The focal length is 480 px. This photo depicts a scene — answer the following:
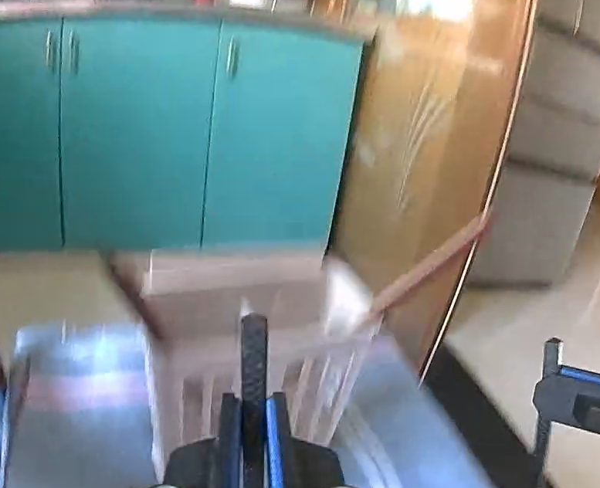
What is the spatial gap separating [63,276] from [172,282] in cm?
113.0

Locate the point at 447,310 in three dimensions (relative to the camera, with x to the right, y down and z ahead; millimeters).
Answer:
(325, 140, 1003)

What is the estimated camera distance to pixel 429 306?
1.062 m

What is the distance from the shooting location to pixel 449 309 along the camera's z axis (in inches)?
39.48

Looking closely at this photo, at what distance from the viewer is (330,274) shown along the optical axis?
1.085ft

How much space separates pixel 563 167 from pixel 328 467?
1.789m

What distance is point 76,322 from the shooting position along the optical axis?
1089 millimetres

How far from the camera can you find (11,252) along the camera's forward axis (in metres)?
1.234

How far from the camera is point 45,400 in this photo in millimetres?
334

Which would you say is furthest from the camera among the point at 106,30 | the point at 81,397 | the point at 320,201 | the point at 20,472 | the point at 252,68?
the point at 320,201

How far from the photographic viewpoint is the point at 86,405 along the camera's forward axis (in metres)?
0.347

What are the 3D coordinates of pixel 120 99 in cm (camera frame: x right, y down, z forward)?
(-46.5, -39.3, 116.5)

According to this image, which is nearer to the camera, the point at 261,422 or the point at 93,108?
the point at 261,422

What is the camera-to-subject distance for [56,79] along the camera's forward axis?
1.077 metres

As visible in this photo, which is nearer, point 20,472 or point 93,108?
point 20,472

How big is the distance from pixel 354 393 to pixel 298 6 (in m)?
1.569

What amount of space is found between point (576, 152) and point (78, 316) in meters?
1.740
